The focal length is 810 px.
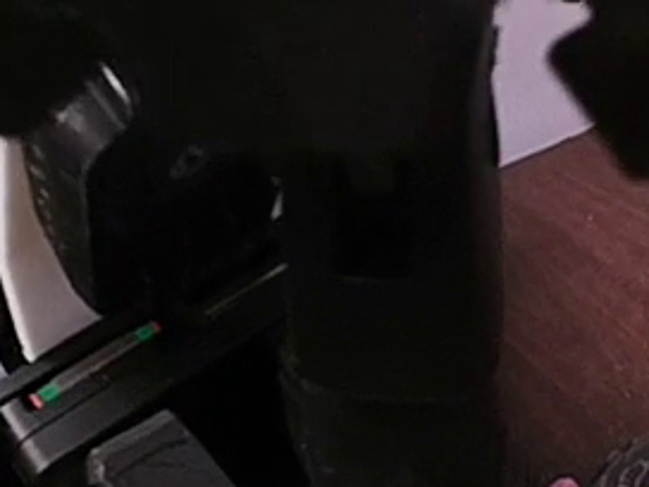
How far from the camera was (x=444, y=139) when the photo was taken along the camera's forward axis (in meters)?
0.070

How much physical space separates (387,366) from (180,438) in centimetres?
6.9

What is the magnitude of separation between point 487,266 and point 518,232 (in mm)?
635

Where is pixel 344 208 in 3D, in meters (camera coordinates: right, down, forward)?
(0.002, -0.003, 0.074)

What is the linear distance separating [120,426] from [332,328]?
2.99 inches

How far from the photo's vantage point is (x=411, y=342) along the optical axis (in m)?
0.080

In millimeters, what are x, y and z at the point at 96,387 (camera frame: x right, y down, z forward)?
(-43, 27, 148)

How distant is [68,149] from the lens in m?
0.092

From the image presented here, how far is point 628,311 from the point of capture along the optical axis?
556 mm

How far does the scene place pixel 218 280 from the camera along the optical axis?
0.532 ft

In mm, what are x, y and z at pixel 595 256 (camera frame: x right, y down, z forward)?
(218, 10, 628)

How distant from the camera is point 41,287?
147 mm

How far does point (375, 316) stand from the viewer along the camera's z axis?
0.079 meters

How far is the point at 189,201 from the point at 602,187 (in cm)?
66.3

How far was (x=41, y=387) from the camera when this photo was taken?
5.90 inches

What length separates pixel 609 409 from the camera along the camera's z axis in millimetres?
484
